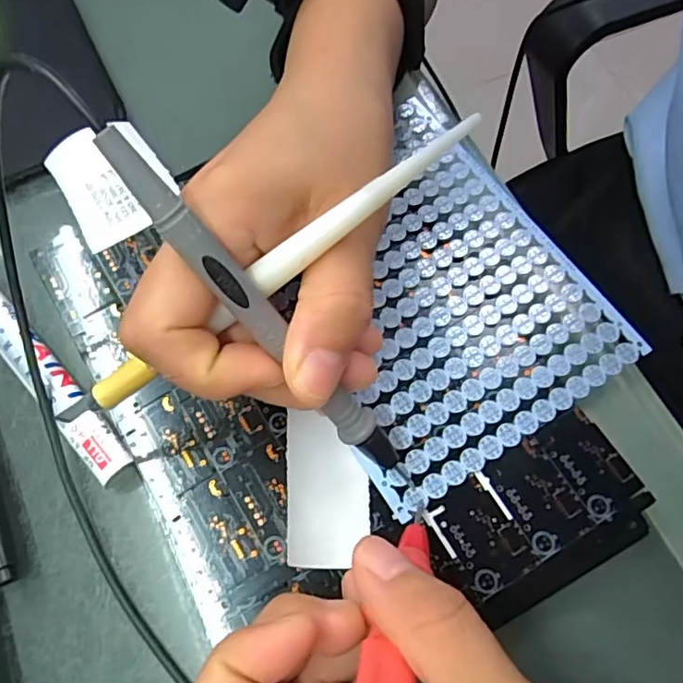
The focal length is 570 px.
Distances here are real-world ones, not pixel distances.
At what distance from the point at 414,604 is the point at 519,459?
0.284 ft

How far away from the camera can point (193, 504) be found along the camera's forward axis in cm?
20.3

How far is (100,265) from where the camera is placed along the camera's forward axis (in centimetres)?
23.9

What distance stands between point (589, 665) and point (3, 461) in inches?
8.89

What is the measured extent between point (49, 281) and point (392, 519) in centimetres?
16.9

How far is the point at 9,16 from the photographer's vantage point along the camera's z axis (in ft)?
1.021

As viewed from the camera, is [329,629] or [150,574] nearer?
[329,629]

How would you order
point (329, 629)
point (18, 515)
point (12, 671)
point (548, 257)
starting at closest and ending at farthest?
1. point (329, 629)
2. point (12, 671)
3. point (18, 515)
4. point (548, 257)

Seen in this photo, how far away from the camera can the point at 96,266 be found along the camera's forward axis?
9.36 inches

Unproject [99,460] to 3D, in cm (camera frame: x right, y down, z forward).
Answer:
(-8.8, 4.3, 20.5)

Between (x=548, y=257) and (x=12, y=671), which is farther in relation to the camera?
(x=548, y=257)

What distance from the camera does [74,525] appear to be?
0.689 ft

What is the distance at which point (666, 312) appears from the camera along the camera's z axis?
340 mm

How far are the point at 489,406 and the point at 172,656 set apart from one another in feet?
0.468

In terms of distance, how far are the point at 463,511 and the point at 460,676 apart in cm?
7.8

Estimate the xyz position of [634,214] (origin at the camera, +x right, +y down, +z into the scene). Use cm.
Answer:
(18.6, -8.0, 37.2)

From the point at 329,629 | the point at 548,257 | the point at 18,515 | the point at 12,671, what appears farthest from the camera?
the point at 548,257

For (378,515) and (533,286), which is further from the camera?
(533,286)

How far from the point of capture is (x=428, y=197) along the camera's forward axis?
0.251 meters

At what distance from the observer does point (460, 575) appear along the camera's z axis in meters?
0.195

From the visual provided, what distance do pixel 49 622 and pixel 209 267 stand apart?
0.147 m

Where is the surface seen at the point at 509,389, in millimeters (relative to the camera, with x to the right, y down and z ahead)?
(63, 18, 218)

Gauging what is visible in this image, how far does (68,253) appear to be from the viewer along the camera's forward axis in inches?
9.48
